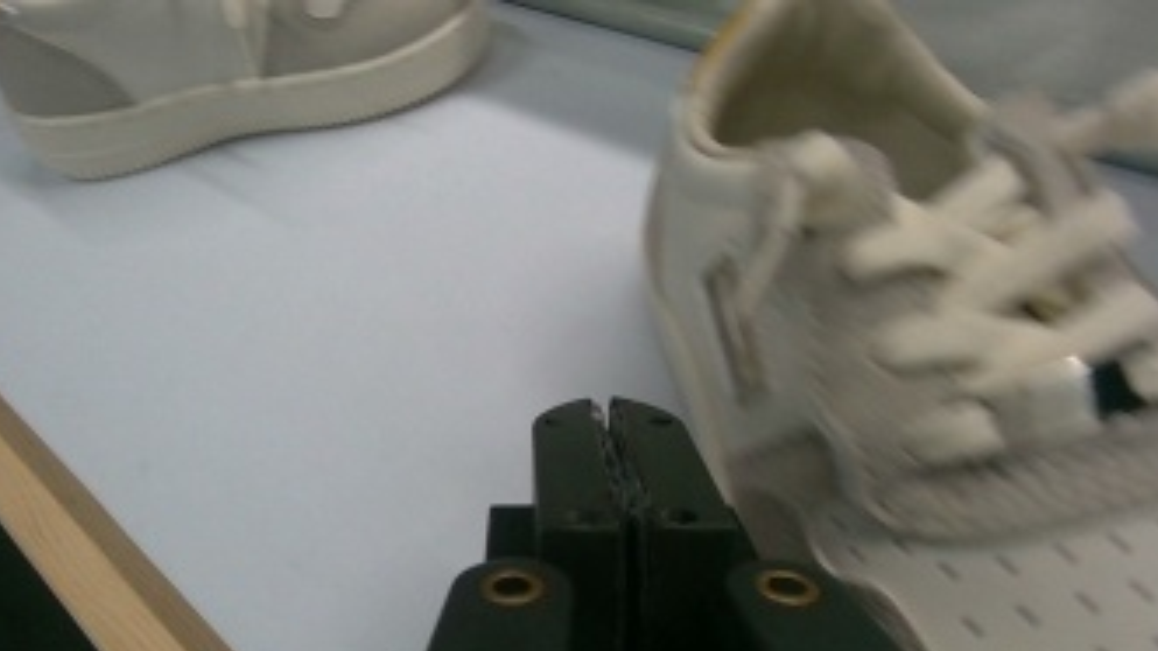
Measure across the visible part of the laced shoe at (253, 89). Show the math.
Physical size ≈ 13.6 cm
Endpoints: (1, 89), (439, 89)
Apparent size = 439 - 1 = 438 px
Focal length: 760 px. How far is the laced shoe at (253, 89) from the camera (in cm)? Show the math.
Depth = focal length * physical size / apparent size = 760 * 13.6 / 438 = 23.6 cm
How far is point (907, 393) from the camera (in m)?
0.11
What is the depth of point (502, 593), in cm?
7.1
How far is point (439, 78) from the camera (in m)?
0.27
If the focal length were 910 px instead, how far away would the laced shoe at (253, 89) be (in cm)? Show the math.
Depth = focal length * physical size / apparent size = 910 * 13.6 / 438 = 28.3 cm
